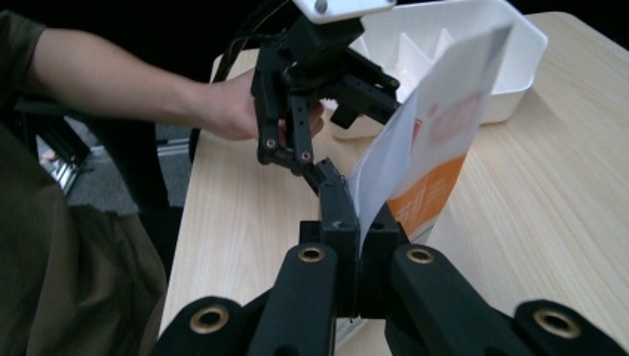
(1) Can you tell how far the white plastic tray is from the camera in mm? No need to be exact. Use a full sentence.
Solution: The white plastic tray lies at roughly 413 mm from the camera.
